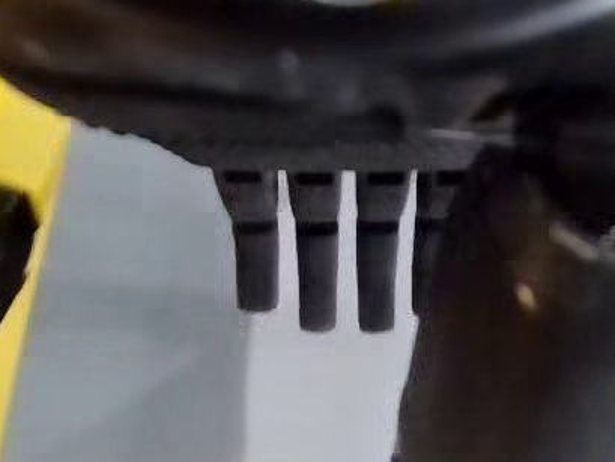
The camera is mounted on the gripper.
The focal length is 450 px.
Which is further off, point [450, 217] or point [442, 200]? Point [442, 200]
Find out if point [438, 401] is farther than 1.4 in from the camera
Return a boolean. True
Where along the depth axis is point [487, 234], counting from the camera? 1.9 in
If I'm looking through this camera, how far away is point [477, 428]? 2.1 in
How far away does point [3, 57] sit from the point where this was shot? 1.9 in
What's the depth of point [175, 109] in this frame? 2.0 in
